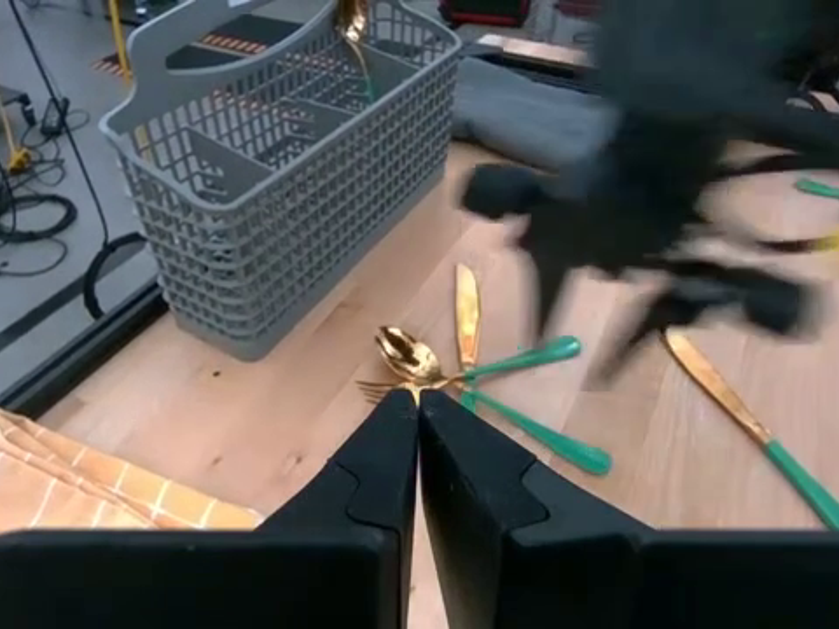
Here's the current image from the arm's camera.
Compared with the right side of the image, does the left side show more or less of the basket located at (280, 147)?
Options: more | less
more
Which side of centre would the basket located at (280, 147) appear on in a copy of this photo wrongly mirrored left-to-right twice, right or left?
Options: right | left
left
